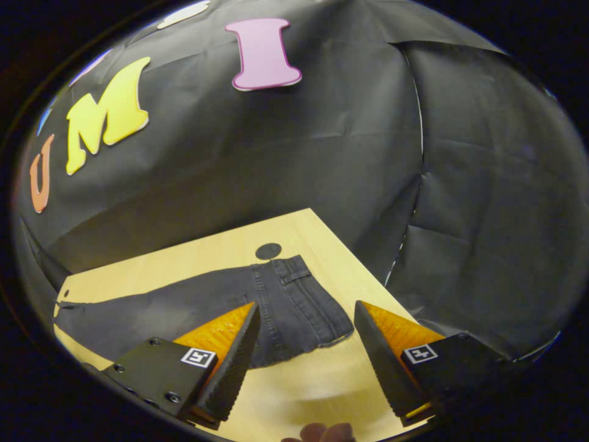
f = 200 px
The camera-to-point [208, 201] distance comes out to 45.7 cm.
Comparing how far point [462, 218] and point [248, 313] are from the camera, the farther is point [462, 218].
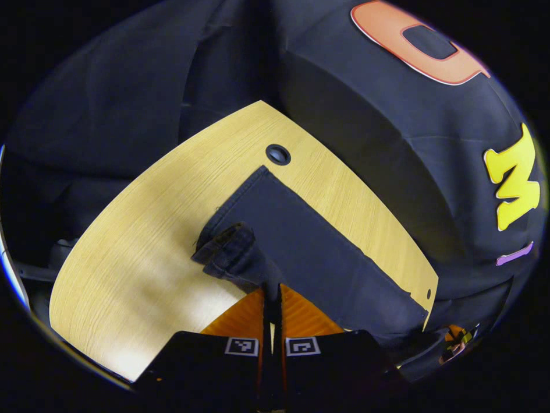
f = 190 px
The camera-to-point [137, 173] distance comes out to 55.1 cm.
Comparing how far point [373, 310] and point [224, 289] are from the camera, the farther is point [373, 310].
